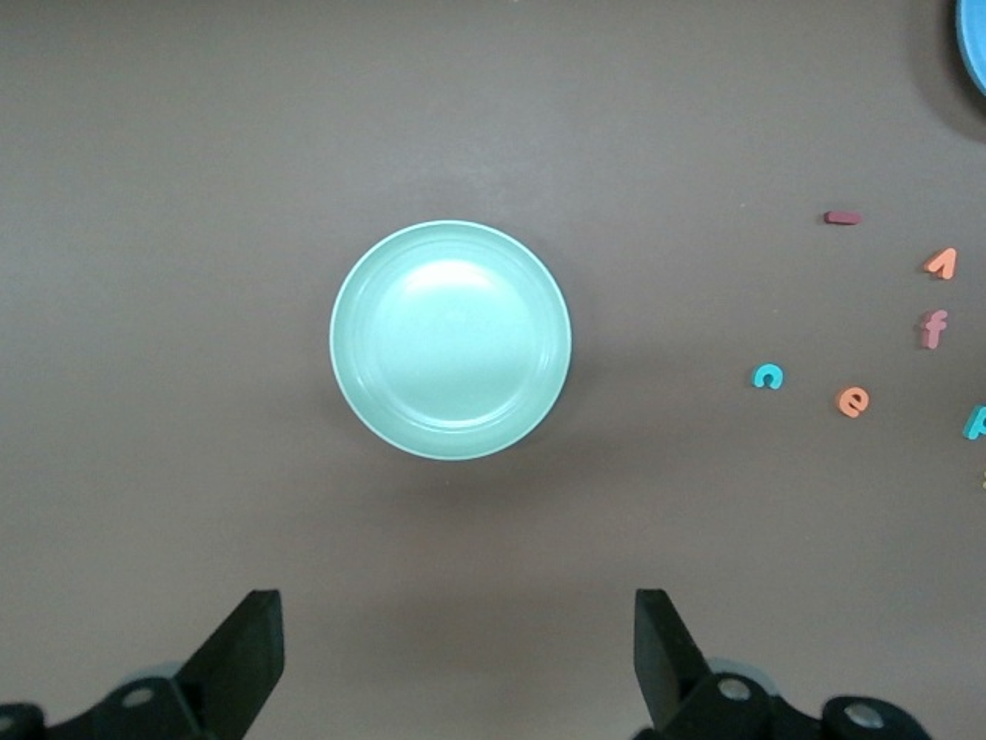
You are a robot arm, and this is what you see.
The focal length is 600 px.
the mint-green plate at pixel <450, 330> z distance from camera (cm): 50.7
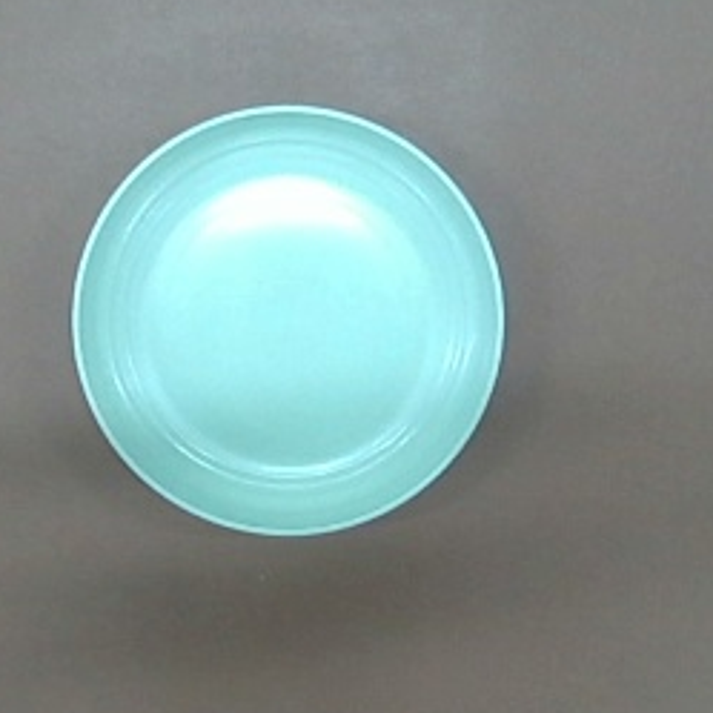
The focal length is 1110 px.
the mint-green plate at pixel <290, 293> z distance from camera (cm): 52.6
